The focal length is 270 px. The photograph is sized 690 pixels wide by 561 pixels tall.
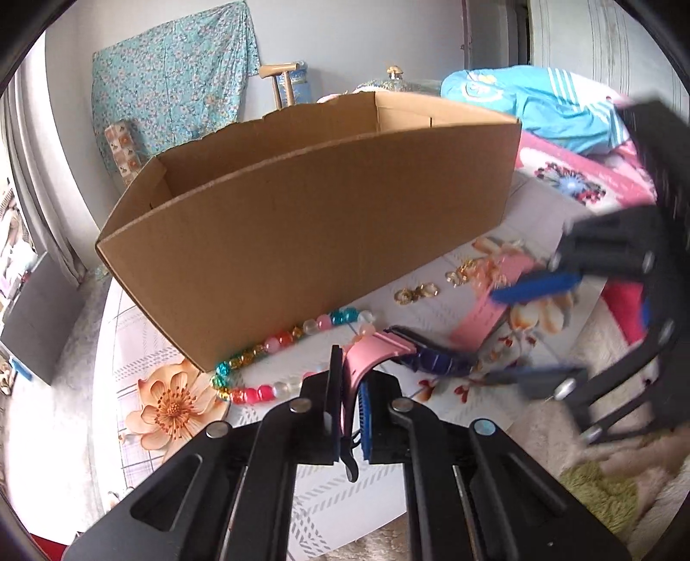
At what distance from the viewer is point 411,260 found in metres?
0.212

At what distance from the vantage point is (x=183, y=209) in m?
0.094

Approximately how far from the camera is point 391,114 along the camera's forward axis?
1.074 ft

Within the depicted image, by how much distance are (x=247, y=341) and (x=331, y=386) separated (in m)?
0.099

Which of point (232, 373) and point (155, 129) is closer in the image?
point (232, 373)

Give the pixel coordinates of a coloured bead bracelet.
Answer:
(276, 358)

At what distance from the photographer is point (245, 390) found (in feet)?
0.512

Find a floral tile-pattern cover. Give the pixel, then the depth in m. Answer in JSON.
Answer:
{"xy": [173, 401], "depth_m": 0.154}

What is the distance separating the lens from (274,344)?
176mm

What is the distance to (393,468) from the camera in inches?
4.83

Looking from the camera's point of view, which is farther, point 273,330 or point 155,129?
point 155,129

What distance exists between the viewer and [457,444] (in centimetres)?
6.5

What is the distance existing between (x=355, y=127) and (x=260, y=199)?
1.035ft

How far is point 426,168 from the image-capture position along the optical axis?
15.1 centimetres

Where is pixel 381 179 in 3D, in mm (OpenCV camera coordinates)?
(21, -63, 141)

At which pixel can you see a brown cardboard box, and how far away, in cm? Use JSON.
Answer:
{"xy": [311, 225], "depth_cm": 13.7}

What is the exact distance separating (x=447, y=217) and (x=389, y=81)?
93.4 centimetres

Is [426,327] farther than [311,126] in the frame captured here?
No

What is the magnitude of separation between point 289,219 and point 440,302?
135mm

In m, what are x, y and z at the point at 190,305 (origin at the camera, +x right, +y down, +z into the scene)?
(-0.085, 0.008, 0.127)
